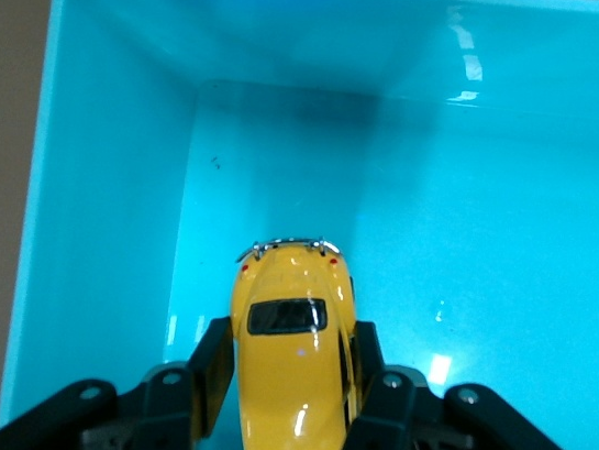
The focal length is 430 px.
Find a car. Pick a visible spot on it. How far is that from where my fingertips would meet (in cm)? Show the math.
Where the fingertips would meet: pixel (295, 344), depth ≈ 16.4 cm
Car: pixel (294, 348), depth ≈ 13.8 cm
Ahead = object depth − fingertip depth = 13.8 − 16.4 = -2.6 cm
Right of the fingertips ≈ 0.1 cm
Down from the fingertips ≈ -0.8 cm
Distance = √(ahead² + right² + down²) = √((-2.6)² + 0.1² + (-0.8)²) = 2.7 cm
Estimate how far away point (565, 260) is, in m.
0.22
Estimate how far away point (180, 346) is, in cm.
23.5
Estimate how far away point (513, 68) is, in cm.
18.2
